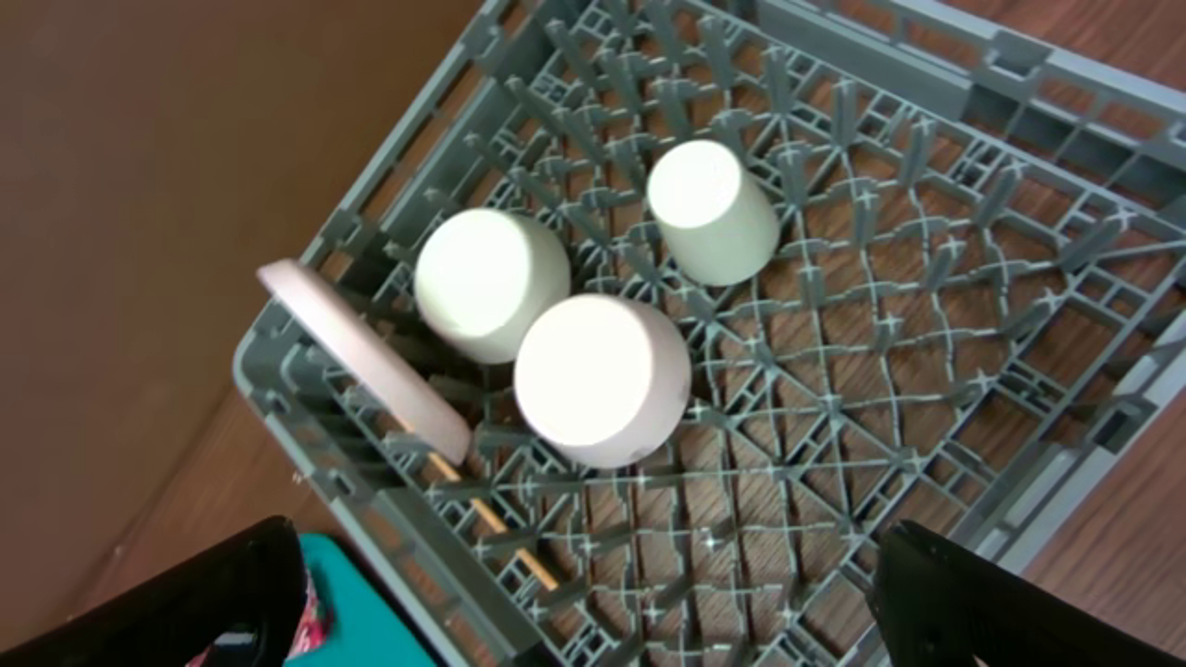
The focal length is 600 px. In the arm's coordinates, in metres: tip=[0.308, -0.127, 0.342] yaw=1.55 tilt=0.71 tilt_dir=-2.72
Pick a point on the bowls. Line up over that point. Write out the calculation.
Bowls: at (601, 377)
Going straight down, the gripper lands at: (761, 475)
Error right in the image ≈ -0.086 m
Error up in the image ≈ 0.060 m
Image right, in the arm's axes = (cos(yaw), sin(yaw)) = (cos(1.55), sin(1.55)) = (0.021, 1.000)
Image up, in the arm's axes = (-sin(yaw), cos(yaw)) = (-1.000, 0.021)
Move = error right × image right + error up × image up = -0.086 × (0.021, 1.000) + 0.060 × (-1.000, 0.021) = (-0.062, -0.085) m
New position = tip + move = (0.308, -0.127) + (-0.062, -0.085) = (0.246, -0.212) m
Length of the move = √((-0.062)² + (-0.085)²) = 0.105 m
Lined up before moving (within 0.02 m)? 0.105 ≥ 0.02, so no
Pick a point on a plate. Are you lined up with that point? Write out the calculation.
Plate: at (362, 362)
Going straight down, the gripper lands at: (761, 475)
Error right in the image ≈ -0.192 m
Error up in the image ≈ 0.062 m
Image right, in the arm's axes = (cos(yaw), sin(yaw)) = (cos(1.55), sin(1.55)) = (0.021, 1.000)
Image up, in the arm's axes = (-sin(yaw), cos(yaw)) = (-1.000, 0.021)
Move = error right × image right + error up × image up = -0.192 × (0.021, 1.000) + 0.062 × (-1.000, 0.021) = (-0.066, -0.191) m
New position = tip + move = (0.308, -0.127) + (-0.066, -0.191) = (0.242, -0.318) m
Length of the move = √((-0.066)² + (-0.191)²) = 0.202 m
Lined up (within 0.02 m)? 0.202 ≥ 0.02, so no
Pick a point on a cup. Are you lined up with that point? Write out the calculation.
Cup: at (714, 210)
Going straight down, the gripper lands at: (761, 475)
Error right in the image ≈ -0.011 m
Error up in the image ≈ 0.153 m
Image right, in the arm's axes = (cos(yaw), sin(yaw)) = (cos(1.55), sin(1.55)) = (0.021, 1.000)
Image up, in the arm's axes = (-sin(yaw), cos(yaw)) = (-1.000, 0.021)
Move = error right × image right + error up × image up = -0.011 × (0.021, 1.000) + 0.153 × (-1.000, 0.021) = (-0.153, -0.008) m
New position = tip + move = (0.308, -0.127) + (-0.153, -0.008) = (0.155, -0.135) m
Length of the move = √((-0.153)² + (-0.008)²) = 0.153 m
Lined up (within 0.02 m)? 0.153 ≥ 0.02, so no
